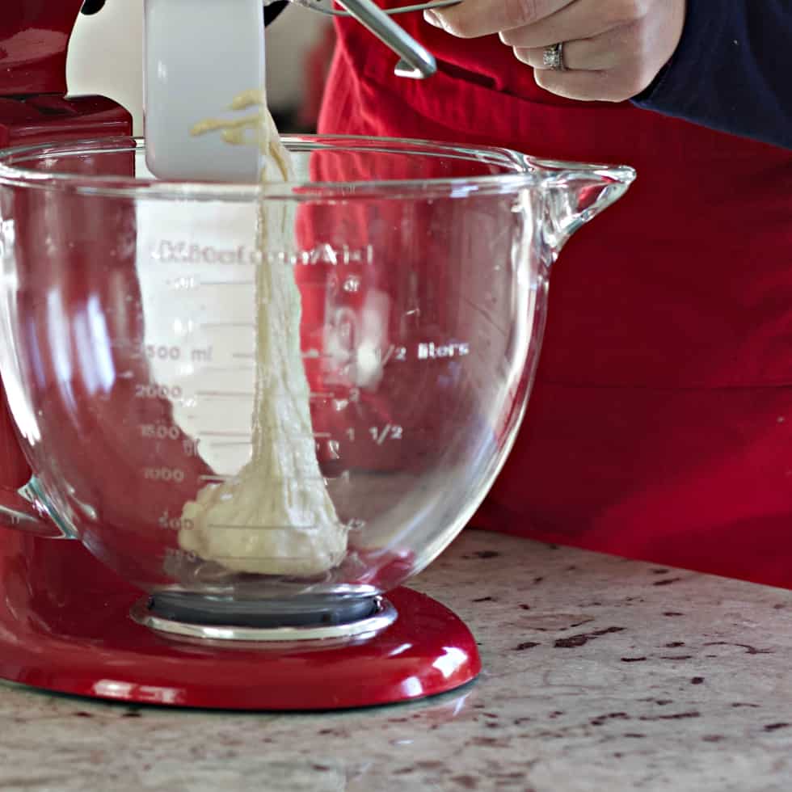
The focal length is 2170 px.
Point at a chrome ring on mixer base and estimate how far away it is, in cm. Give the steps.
Location: (266, 633)
Edge pixels: (132, 618), (392, 623)
Size in pixels = √((392 - 132)² + (623 - 618)²) = 260 px
Physical size ≈ 10.8 cm
Distance = focal length · physical size / size in pixels = 2170 · 10.8 / 260 = 90.1 cm
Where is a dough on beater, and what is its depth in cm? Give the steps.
Location: (282, 425)
Edge pixels: (259, 95), (272, 574)
Size in pixels = √((272 - 259)² + (574 - 95)²) = 479 px
Physical size ≈ 19.2 cm
Distance = focal length · physical size / size in pixels = 2170 · 19.2 / 479 = 87.0 cm
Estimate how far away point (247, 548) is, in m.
0.874
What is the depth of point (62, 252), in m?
0.860
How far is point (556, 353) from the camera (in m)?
1.315
